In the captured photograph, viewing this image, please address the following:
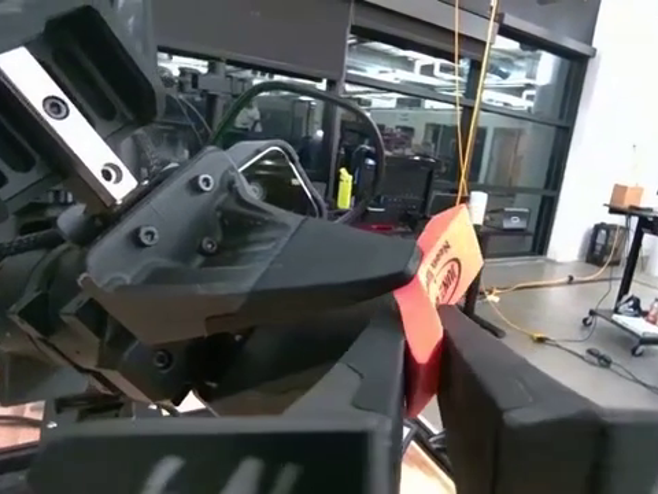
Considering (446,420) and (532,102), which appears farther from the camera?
(532,102)

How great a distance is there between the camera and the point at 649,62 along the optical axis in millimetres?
4045

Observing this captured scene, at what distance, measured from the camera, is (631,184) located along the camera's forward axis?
3.00 meters

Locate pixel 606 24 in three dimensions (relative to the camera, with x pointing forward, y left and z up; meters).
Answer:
(4.438, -2.985, 2.404)

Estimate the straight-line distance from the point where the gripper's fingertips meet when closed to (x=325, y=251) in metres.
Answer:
0.03

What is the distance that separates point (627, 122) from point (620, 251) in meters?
1.42

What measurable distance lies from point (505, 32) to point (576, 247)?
251.9 centimetres

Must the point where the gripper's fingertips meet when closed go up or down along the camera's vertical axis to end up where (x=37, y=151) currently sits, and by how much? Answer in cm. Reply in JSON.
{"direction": "up", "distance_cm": 5.0}

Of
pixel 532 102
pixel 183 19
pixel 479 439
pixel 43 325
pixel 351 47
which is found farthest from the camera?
pixel 532 102

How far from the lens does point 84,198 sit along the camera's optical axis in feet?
0.54

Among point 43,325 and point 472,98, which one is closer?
point 43,325

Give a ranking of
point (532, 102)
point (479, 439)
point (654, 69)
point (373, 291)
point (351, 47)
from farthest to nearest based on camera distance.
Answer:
point (532, 102) > point (654, 69) > point (351, 47) > point (373, 291) > point (479, 439)

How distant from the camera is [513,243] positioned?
5.05m

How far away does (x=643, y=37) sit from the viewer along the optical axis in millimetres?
4098

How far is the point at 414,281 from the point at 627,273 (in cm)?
394.4

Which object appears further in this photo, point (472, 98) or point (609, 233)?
point (609, 233)

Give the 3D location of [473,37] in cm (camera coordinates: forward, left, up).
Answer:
(398.7, -134.7, 194.4)

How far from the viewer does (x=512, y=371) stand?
2.67 inches

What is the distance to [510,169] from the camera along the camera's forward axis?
4817mm

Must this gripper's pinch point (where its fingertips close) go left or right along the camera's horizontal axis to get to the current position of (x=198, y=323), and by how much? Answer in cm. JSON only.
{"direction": "left", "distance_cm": 6.0}

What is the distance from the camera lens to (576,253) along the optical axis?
491.2cm

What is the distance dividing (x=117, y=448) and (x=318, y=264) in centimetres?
8.6

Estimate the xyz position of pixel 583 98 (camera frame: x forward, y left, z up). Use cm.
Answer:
(470.3, -287.1, 168.3)

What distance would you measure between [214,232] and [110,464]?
0.360ft

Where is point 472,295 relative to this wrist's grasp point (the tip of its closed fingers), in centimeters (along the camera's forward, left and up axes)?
(336.7, -113.6, -37.4)

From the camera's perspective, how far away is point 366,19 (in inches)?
141.81

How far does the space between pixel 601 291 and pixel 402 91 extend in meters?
2.77
